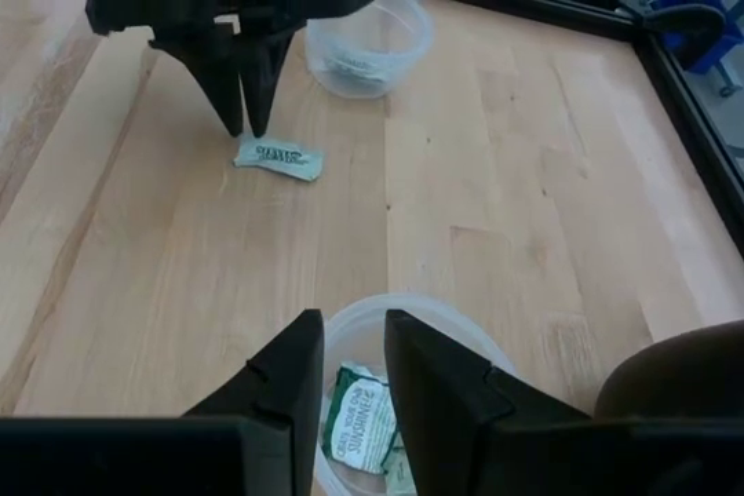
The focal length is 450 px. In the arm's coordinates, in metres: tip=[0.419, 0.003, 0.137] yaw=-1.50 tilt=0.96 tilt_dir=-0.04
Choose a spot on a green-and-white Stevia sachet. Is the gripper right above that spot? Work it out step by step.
Green-and-white Stevia sachet: pixel (358, 427)
Going straight down, the gripper lands at: (283, 442)
Error right in the image ~ 0.036 m
Error up in the image ~ 0.007 m
Image right, in the arm's axes = (cos(yaw), sin(yaw)) = (cos(-1.50), sin(-1.50)) = (0.071, -0.997)
Image up, in the arm's axes = (-sin(yaw), cos(yaw)) = (0.997, 0.071)
Move = error right * image right + error up * image up = 0.036 * (0.071, -0.997) + 0.007 * (0.997, 0.071) = (0.010, -0.035) m
Goal = tip + move = (0.419, 0.003) + (0.010, -0.035) = (0.429, -0.032) m
Distance to move = sqrt(0.010**2 + (-0.035)**2) = 0.036 m
Lined up (within 0.02 m)? 0.036 >= 0.02, so no
